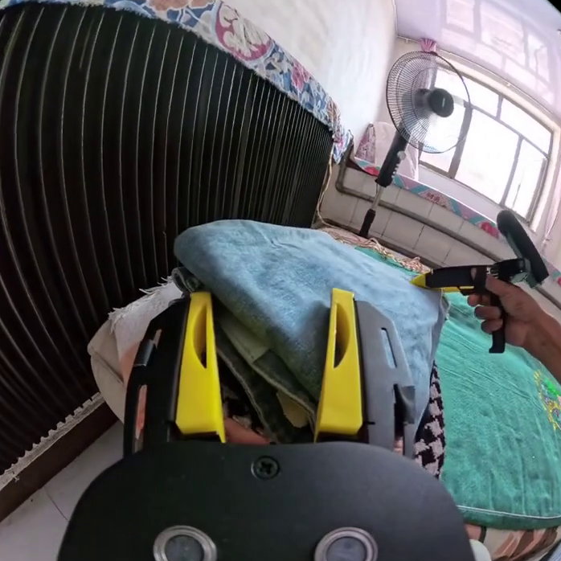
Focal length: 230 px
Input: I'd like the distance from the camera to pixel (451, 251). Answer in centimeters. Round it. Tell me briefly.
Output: In this image, the depth of pixel (451, 251) is roughly 125 centimeters.
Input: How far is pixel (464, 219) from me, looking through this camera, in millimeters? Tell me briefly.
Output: Pixel (464, 219) lies at roughly 1142 millimeters from the camera.
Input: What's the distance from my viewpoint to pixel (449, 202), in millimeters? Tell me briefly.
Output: Along the camera's viewing axis, pixel (449, 202) is 1155 millimeters out.
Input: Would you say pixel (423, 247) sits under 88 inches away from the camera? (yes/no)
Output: yes
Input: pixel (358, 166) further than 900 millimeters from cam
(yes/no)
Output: yes
